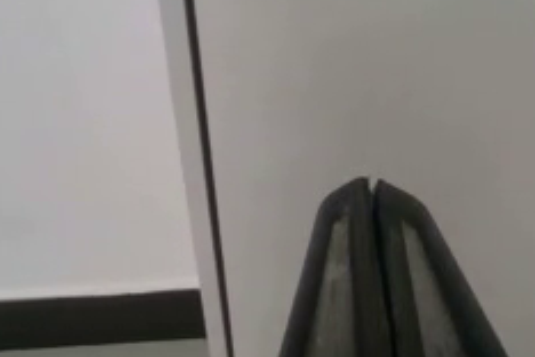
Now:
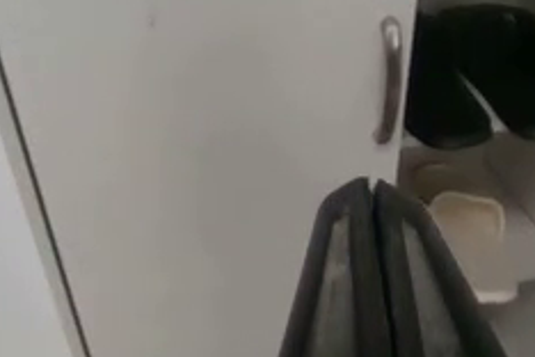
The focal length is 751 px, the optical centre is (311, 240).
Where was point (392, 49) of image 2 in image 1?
out of view
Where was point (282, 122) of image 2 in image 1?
out of view
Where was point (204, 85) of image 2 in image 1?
out of view
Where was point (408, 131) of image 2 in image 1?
out of view
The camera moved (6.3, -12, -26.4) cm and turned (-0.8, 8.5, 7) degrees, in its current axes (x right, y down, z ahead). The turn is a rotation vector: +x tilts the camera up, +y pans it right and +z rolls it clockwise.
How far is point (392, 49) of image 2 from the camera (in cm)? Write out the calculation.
Match in image 1: out of view, so can't triangulate
Depth ≈ 40.6 cm
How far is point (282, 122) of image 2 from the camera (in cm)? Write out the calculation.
Match in image 1: out of view, so can't triangulate
Depth ≈ 42.5 cm
